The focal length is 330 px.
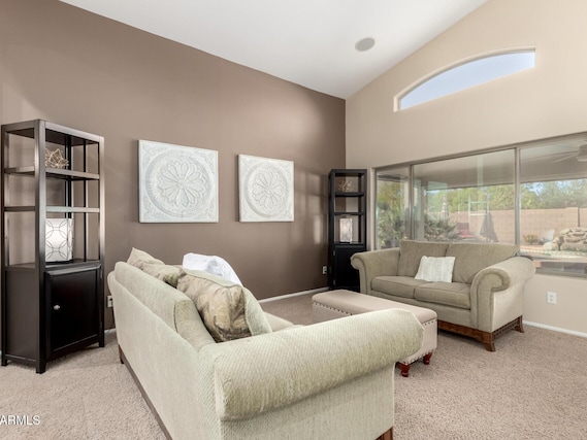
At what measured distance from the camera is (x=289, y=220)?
479 cm

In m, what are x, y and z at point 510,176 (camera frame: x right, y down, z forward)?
(2.57, -0.51, 3.83)

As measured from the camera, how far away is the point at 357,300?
280cm

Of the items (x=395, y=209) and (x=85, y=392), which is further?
(x=395, y=209)

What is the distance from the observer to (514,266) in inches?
117

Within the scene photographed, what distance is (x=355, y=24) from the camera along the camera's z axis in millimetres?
3808

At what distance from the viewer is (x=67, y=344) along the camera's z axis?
8.68 ft

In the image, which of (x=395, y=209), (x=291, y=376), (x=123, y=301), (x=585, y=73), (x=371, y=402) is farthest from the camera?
(x=395, y=209)

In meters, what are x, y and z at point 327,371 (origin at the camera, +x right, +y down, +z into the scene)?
(0.12, 0.54, 1.15)

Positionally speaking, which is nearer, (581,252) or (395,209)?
(581,252)

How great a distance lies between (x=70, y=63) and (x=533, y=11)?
15.8ft

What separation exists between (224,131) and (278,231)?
61.3 inches

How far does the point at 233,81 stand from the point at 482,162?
3358mm

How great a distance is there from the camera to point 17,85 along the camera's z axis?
2874 millimetres

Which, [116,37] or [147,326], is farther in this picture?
[116,37]

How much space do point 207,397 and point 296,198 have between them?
13.0 ft

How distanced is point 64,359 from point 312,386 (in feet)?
8.51

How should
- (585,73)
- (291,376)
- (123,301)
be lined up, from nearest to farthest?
(291,376), (123,301), (585,73)

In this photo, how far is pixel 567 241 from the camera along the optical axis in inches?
133

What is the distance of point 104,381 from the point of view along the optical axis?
7.70 ft

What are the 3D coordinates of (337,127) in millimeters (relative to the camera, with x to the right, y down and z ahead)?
(764, -1595, 5573)

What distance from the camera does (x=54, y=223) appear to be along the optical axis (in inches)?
109

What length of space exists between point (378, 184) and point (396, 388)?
373cm
